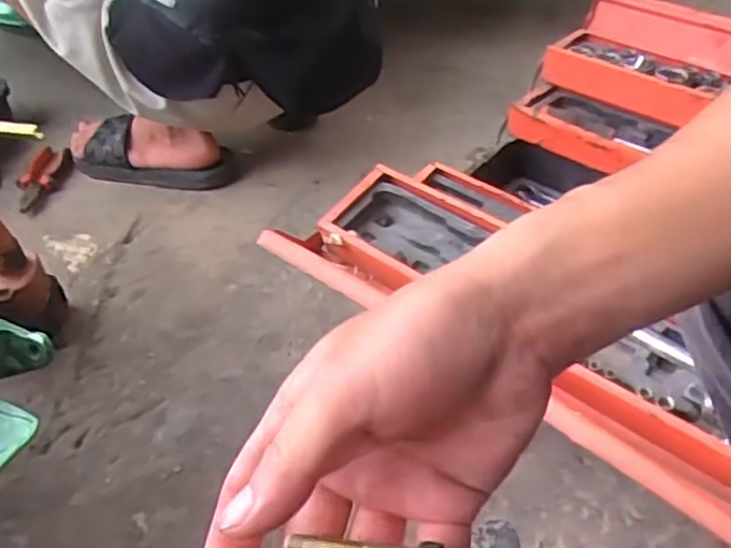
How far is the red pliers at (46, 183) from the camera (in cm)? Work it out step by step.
Opposite edges: (66, 147), (21, 212)
Real size parallel to the image plane ≈ 11.5 cm
Apparent size = √((66 − 21)² + (212 − 147)²) = 79 px
Focal length ≈ 730 px
Depth = focal length × real size ÷ apparent size = 730 × 11.5 ÷ 79 = 106.3 cm
